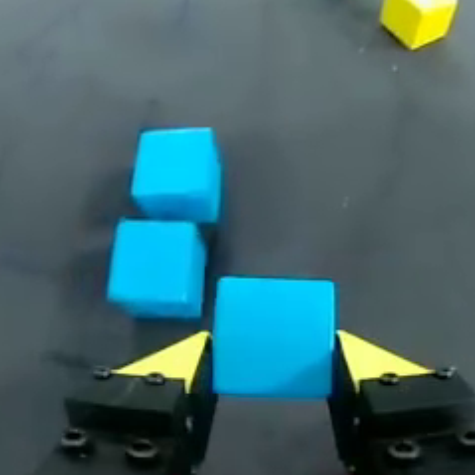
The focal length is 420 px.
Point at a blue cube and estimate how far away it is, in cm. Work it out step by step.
Pixel: (273, 324)
Endpoints: (212, 335), (334, 339)
Apparent size = sqrt((334 - 212)^2 + (339 - 335)^2) = 122 px
Actual size ≈ 3.0 cm
Distance from the camera = focal length * actual size / apparent size = 420 * 3.0 / 122 = 10.3 cm
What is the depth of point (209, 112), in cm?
21.1
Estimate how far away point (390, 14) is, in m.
0.230
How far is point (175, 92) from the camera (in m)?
0.219
